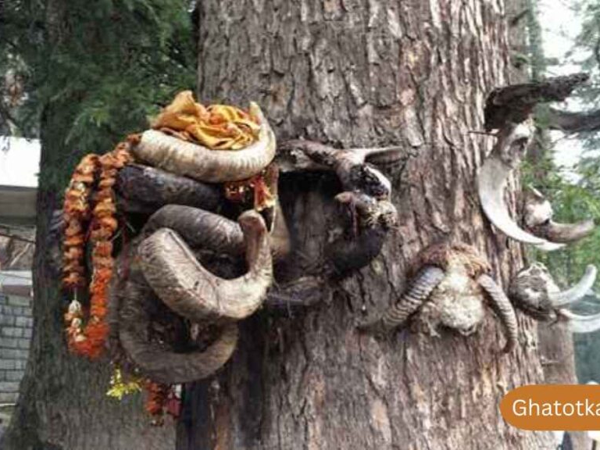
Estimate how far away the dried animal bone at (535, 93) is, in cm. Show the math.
Edge pixels: (484, 116), (589, 76)
Physical size ≈ 19.8 cm
Size in the image = √((589 - 484)² + (116 - 76)²) = 112 px
Focal length ≈ 740 px
Distance from the camera = focal length · physical size / size in the image = 740 · 19.8 / 112 = 130.8 cm
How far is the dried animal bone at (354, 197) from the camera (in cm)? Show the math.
Edge pixels: (340, 148), (340, 277)
Physical size ≈ 21.0 cm
Size in the image = 277 - 148 = 129 px
Distance from the camera = focal length · physical size / size in the image = 740 · 21.0 / 129 = 120.5 cm
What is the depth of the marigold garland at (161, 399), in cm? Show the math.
Edge pixels: (157, 382), (157, 425)
Physical size ≈ 8.0 cm
Size in the image = 425 - 382 = 43 px
Distance from the camera = focal length · physical size / size in the image = 740 · 8.0 / 43 = 137.7 cm
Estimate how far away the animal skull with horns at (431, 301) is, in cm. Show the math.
Edge pixels: (362, 324), (515, 347)
Physical size ≈ 26.6 cm
Size in the image = √((515 - 362)² + (347 - 324)²) = 155 px
Distance from the camera = focal length · physical size / size in the image = 740 · 26.6 / 155 = 127.0 cm
